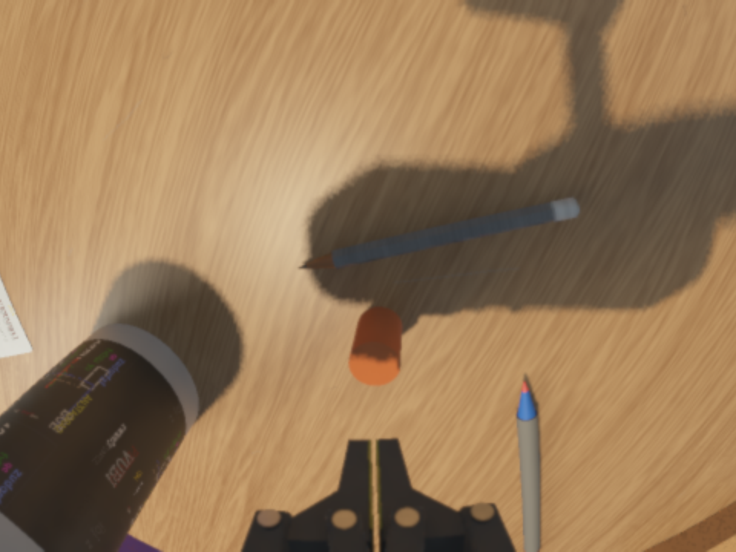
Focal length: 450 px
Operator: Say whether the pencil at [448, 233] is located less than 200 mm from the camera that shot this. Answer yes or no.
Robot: Yes
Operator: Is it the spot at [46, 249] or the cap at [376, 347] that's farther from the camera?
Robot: I'd go with the spot at [46, 249].
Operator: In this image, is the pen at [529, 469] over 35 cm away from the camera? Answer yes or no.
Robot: No
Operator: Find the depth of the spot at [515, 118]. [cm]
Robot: Looks like 13.7 cm.
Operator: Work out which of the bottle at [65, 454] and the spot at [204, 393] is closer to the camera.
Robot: The bottle at [65, 454], I think.
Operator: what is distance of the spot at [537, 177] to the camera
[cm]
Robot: Depth: 14.3 cm.
